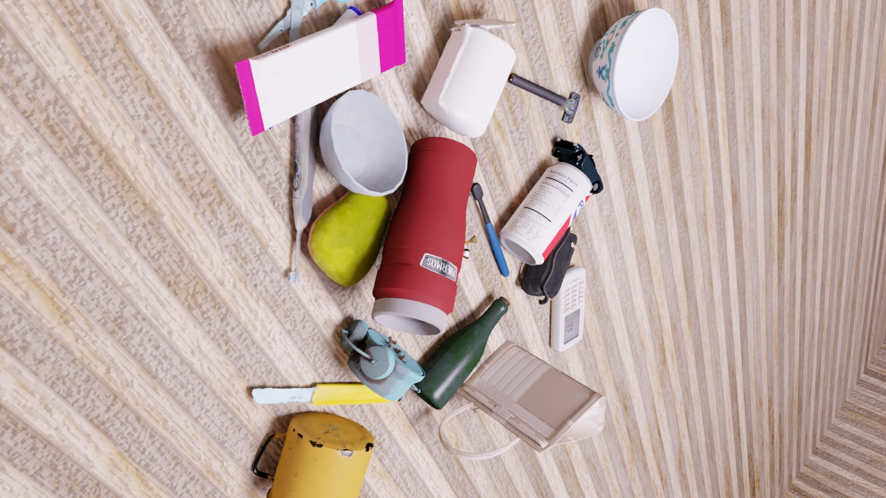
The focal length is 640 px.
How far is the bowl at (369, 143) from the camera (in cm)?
63.6
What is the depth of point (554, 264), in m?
0.890
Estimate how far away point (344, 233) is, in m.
0.645
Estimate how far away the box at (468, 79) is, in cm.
69.1
